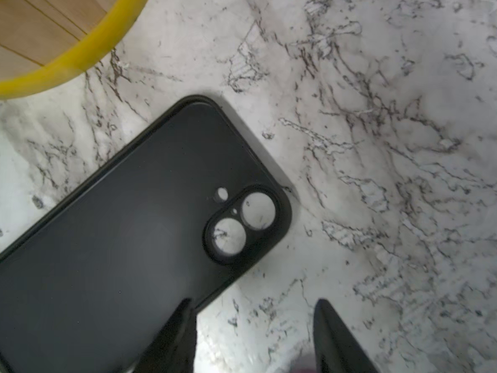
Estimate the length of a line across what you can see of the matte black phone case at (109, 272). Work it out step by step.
Real size: about 14.7 cm
Opposite edges: (0, 366), (252, 152)
Size in pixels = sqrt((252 - 0)^2 + (366 - 152)^2) = 331 px
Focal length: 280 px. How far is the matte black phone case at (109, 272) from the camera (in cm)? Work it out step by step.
Depth = focal length * real size / size in pixels = 280 * 14.7 / 331 = 12.4 cm
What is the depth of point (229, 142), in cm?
13.1
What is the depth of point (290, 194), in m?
0.135
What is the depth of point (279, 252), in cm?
13.4
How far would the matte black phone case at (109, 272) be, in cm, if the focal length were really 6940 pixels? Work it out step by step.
Depth = focal length * real size / size in pixels = 6940 * 14.7 / 331 = 308.2 cm
